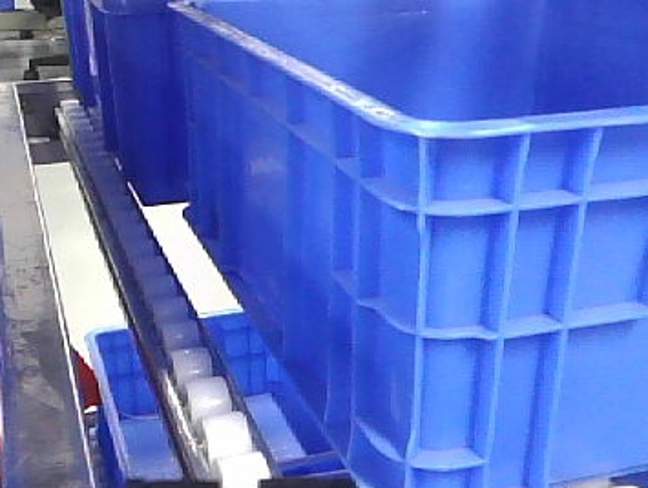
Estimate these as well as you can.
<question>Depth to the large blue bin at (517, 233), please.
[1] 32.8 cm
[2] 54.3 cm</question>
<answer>[1] 32.8 cm</answer>
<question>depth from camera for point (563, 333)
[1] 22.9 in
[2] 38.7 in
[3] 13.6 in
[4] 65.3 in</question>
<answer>[3] 13.6 in</answer>
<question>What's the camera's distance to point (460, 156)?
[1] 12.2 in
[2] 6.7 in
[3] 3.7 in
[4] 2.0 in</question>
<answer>[1] 12.2 in</answer>
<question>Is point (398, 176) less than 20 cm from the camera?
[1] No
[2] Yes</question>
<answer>[1] No</answer>
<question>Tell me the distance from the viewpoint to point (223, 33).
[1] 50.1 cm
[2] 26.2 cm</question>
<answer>[1] 50.1 cm</answer>
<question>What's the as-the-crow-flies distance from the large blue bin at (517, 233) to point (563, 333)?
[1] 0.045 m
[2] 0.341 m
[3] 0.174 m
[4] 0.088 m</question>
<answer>[1] 0.045 m</answer>
